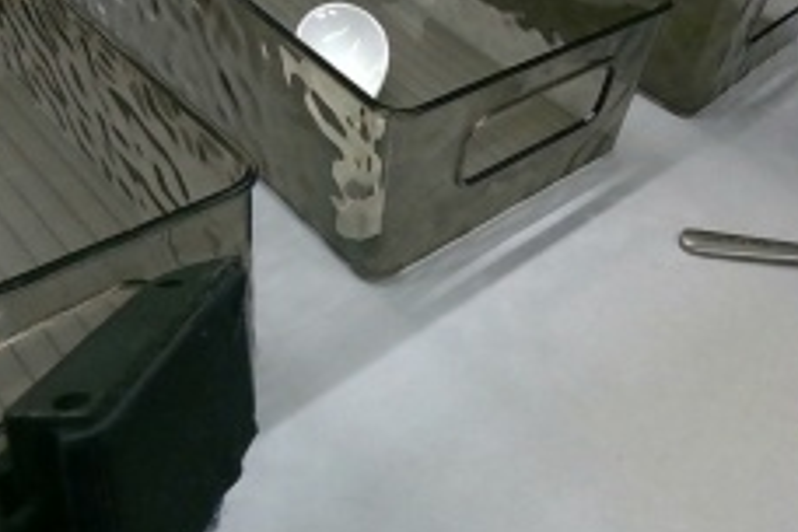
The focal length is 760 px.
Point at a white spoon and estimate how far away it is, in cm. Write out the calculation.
Position in the image: (341, 29)
Endpoints: (314, 9), (387, 68)
Size in the image = √((387 − 314)² + (68 − 9)²) = 94 px
Real size ≈ 4.5 cm
Distance from the camera = focal length × real size / size in the image = 760 × 4.5 / 94 = 36.4 cm
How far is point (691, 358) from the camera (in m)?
0.28
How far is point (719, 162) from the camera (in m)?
0.37
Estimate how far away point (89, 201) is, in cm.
27.6
